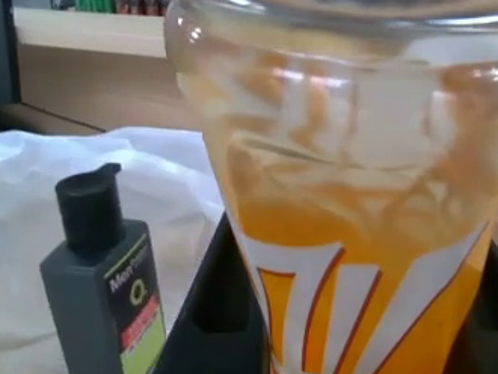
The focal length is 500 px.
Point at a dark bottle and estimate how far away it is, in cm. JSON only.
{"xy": [97, 270], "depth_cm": 25.3}
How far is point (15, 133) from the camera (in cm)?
30.6
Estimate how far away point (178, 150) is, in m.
0.364
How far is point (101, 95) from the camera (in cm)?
61.8
